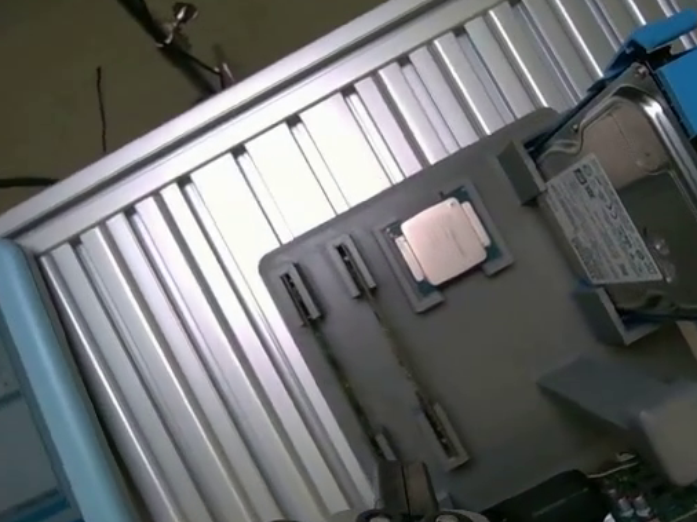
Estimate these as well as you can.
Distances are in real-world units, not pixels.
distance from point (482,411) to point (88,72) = 134 centimetres
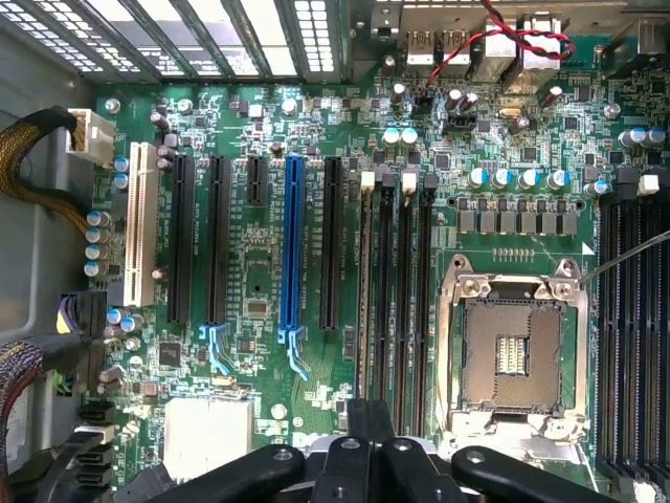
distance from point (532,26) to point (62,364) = 25 centimetres
